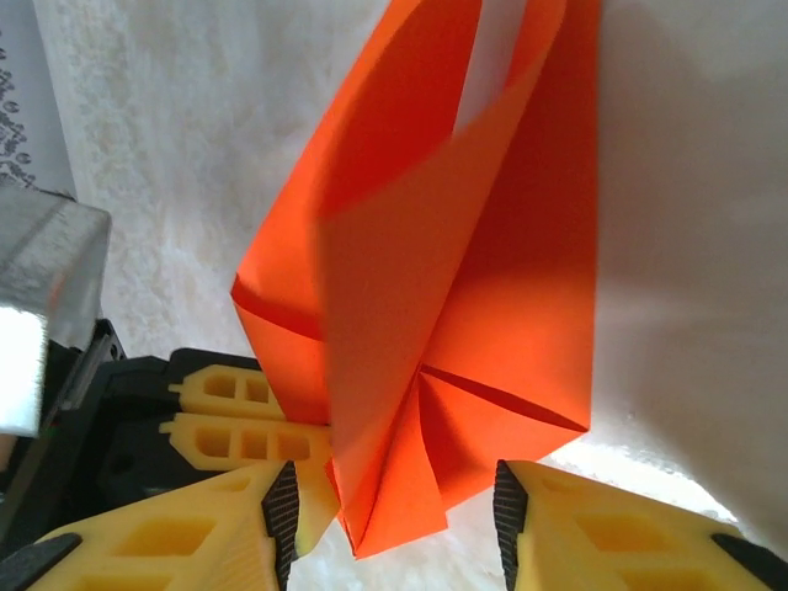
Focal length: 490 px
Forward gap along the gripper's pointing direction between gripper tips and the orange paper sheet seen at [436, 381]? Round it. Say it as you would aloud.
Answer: Four centimetres
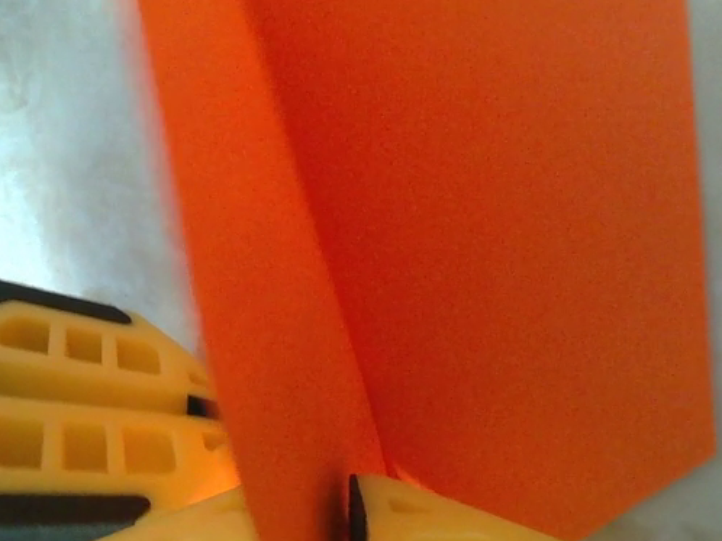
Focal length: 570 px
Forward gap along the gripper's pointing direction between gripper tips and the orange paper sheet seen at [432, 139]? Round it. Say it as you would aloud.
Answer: Two centimetres
